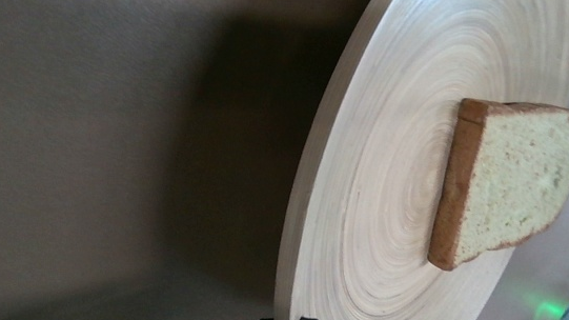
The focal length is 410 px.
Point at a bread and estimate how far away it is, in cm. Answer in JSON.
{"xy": [512, 179], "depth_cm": 27.4}
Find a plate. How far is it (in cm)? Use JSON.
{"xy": [394, 196], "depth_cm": 22.8}
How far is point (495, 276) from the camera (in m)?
0.363
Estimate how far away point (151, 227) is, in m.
0.154
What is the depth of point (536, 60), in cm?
27.1
